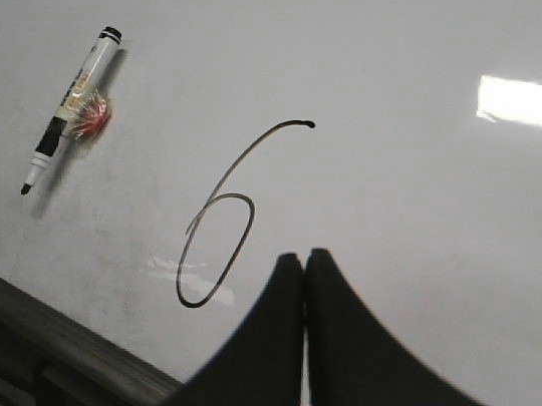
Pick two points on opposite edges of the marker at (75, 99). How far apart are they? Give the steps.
Actual span ≈ 14.1 cm
Endpoints: (23, 194), (115, 29)
Apparent span = √((115 − 23)² + (194 − 29)²) = 189 px
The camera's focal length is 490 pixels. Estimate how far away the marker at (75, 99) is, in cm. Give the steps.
Depth = focal length × actual span ÷ apparent span = 490 × 14.1 ÷ 189 = 36.6 cm
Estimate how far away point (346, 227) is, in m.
0.273
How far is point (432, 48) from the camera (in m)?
0.294
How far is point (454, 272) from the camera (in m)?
0.243
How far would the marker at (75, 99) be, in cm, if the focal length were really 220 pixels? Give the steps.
Depth = focal length × actual span ÷ apparent span = 220 × 14.1 ÷ 189 = 16.4 cm
